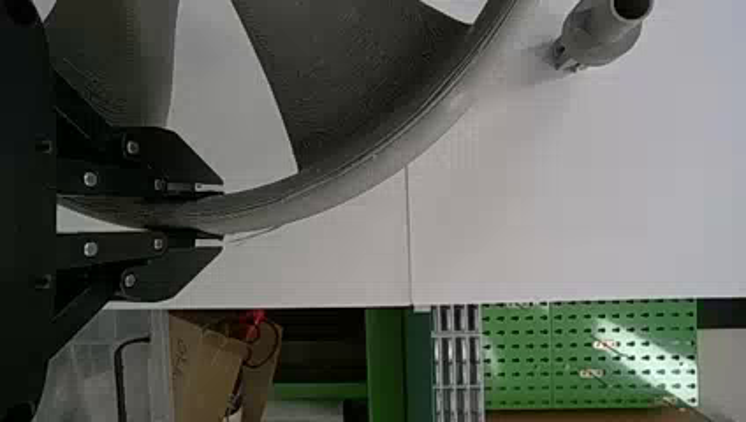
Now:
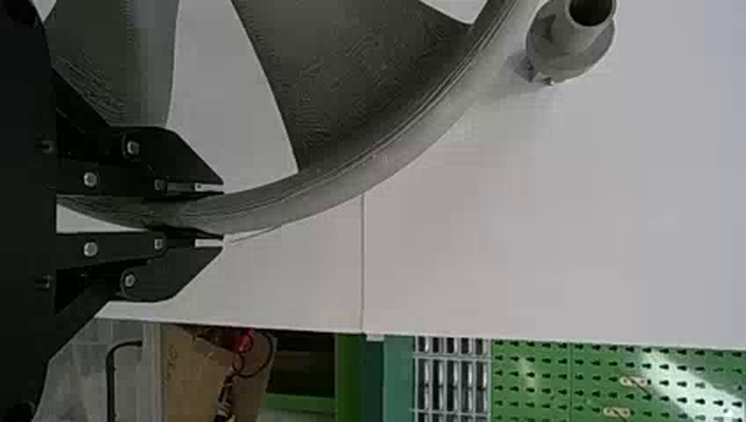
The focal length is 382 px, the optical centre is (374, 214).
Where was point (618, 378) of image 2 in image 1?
[592, 343]
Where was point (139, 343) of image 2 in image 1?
[147, 339]
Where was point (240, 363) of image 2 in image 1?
[247, 353]
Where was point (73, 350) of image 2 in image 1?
[73, 351]
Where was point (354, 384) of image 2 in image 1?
[387, 358]
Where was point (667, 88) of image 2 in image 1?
[673, 75]
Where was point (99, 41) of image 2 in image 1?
moved
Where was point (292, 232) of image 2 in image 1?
[339, 214]
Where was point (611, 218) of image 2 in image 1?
[628, 190]
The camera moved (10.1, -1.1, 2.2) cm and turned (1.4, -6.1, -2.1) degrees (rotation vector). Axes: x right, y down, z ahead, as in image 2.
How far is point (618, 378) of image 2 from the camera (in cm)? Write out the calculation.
In image 1: (592, 343)
Lens distortion: small
Corrected for the turn = (592, 343) rotated by (-1.4, 6.1, 2.1) degrees = (646, 372)
Parallax in x = 646 - 618 = 28 px
Pixels from centre = 646 - 374 = 272 px
Depth = (focal length × move right - pixels from centre × move ahead) / parallax = (382 × 10.1 - 272 × 2.2) / 28 = (3858.2 - 598.4) / 28 = 3259.8 / 28 = 116.4 cm
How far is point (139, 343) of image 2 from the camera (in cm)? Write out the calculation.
In image 1: (147, 339)
Lens distortion: small
Corrected for the turn = (147, 339) rotated by (-1.4, 6.1, 2.1) degrees = (193, 335)
Parallax in x = 193 - 139 = 54 px
Pixels from centre = 193 - 374 = -181 px
Depth = (focal length × move right - pixels from centre × move ahead) / parallax = (382 × 10.1 - (-181) × 2.2) / 54 = (3858.2 - (-398.2)) / 54 = 4256.4 / 54 = 78.8 cm
